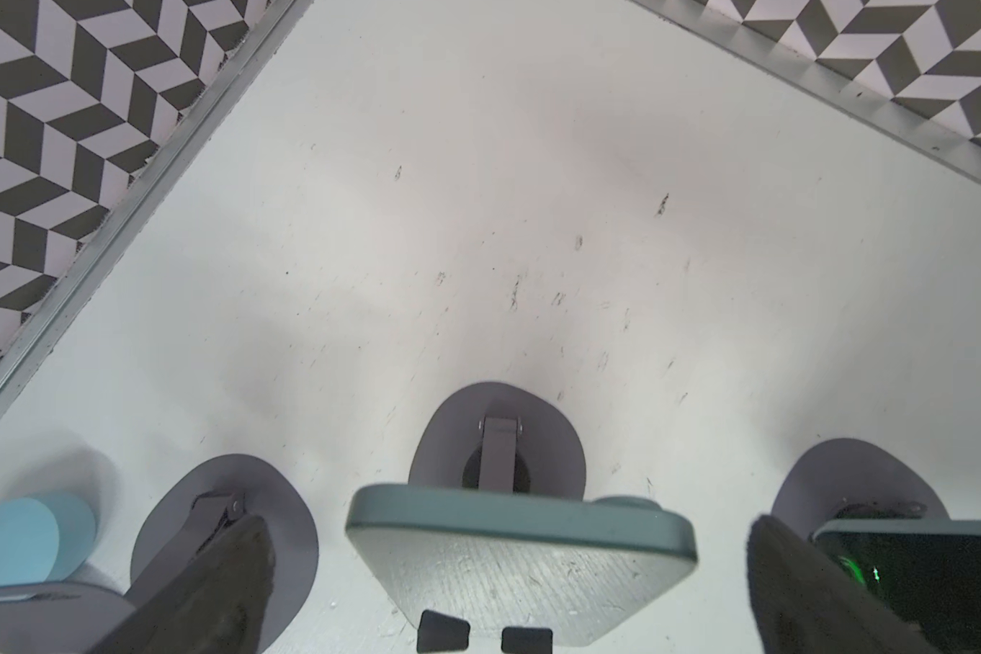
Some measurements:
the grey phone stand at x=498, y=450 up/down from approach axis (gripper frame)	0.09 meters down
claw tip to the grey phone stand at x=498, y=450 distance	0.13 meters
